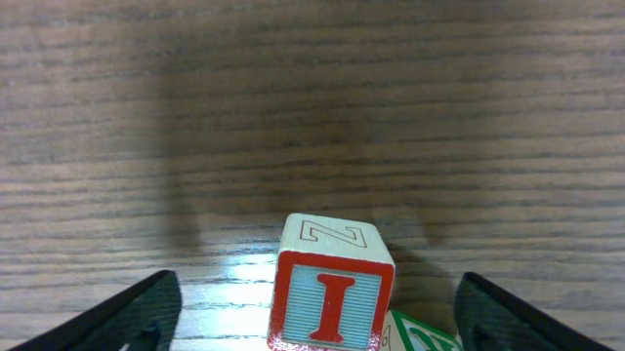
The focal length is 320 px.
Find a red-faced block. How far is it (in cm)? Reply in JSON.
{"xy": [335, 273], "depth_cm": 8.0}
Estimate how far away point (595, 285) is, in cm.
11.5
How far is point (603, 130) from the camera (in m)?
0.105
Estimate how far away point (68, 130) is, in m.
0.105
